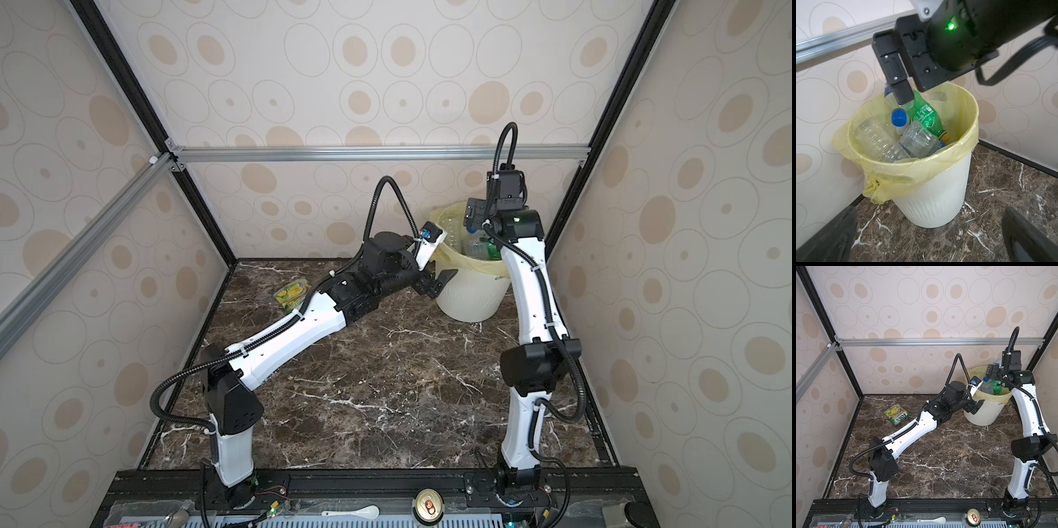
TCP lateral offset to the pale yellow liner located at <914, 172>:
left: 0.020 m
end effector to the pale yellow liner located at <914, 172> axial:
0.104 m
